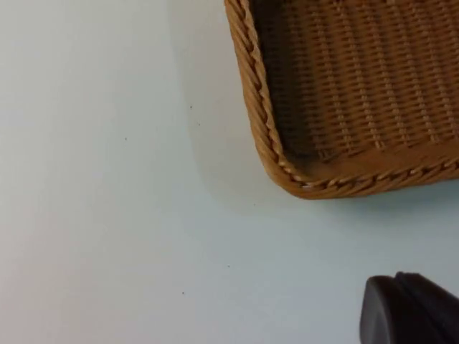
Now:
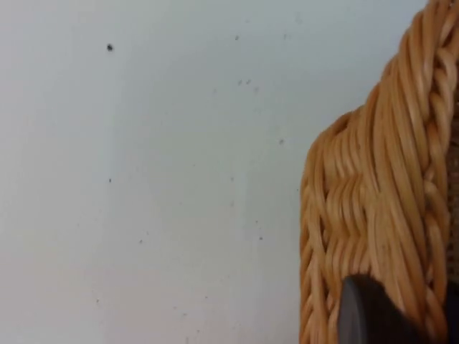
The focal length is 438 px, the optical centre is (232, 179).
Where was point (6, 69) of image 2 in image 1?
out of view
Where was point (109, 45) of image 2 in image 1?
out of view
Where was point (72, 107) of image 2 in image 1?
out of view
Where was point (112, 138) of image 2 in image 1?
out of view
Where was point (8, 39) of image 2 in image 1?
out of view
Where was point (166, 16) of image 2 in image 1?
out of view
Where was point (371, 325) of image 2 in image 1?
on the gripper
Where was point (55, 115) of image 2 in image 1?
out of view
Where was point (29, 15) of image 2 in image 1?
out of view
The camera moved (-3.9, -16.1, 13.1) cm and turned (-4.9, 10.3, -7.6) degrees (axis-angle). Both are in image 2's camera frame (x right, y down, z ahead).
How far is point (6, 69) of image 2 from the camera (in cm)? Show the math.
Same point in image 1: out of view, so can't triangulate
Depth by eye: about 16.8 cm
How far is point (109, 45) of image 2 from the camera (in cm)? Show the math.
Same point in image 1: out of view, so can't triangulate
Depth by eye: about 18.8 cm
